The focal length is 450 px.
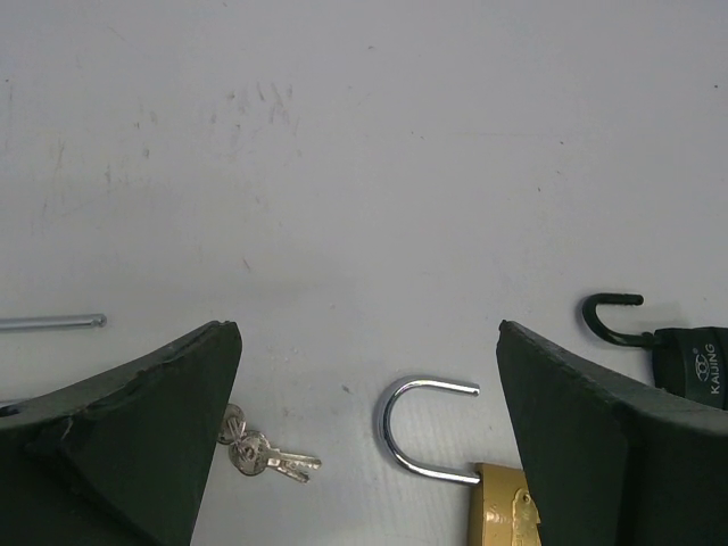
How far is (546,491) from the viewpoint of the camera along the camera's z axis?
0.11 meters

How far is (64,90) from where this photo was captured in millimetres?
270

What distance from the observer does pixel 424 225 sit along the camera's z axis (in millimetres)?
299

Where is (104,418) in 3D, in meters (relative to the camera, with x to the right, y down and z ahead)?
(-0.045, 0.024, 0.076)

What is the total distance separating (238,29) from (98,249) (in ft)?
0.62

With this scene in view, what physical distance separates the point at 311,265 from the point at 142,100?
0.15 m

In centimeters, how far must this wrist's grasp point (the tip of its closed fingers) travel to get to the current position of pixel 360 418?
11.4

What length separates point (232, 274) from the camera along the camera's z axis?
256mm

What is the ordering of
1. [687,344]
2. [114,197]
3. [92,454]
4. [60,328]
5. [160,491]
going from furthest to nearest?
[687,344], [114,197], [60,328], [160,491], [92,454]

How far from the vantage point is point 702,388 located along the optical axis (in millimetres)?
280

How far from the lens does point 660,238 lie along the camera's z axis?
1.141ft

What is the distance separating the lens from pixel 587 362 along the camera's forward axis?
0.11m

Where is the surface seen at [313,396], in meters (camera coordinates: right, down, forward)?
(-0.028, 0.065, 0.244)

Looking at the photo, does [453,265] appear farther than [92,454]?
Yes

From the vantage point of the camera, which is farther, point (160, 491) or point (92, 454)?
point (160, 491)

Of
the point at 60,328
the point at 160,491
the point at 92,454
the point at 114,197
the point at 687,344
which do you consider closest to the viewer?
the point at 92,454

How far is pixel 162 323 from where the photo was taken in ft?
0.78

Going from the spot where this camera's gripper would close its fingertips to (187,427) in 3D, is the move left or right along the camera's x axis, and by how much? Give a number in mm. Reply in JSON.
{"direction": "left", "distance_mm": 44}

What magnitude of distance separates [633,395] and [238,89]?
0.30m

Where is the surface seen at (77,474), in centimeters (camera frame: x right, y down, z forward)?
(-4.5, 3.1, 6.9)

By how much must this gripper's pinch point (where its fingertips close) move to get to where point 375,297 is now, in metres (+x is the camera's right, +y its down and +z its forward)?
(0.007, -0.006, 0.123)

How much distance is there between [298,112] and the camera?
30.6 cm

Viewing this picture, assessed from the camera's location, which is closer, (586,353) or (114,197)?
(114,197)

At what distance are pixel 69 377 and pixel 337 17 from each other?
1.012 ft

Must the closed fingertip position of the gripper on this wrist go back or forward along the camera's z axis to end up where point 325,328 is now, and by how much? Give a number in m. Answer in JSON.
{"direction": "forward", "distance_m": 0.109}

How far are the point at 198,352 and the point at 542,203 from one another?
28.6 centimetres

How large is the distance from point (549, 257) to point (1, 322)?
1.074 ft
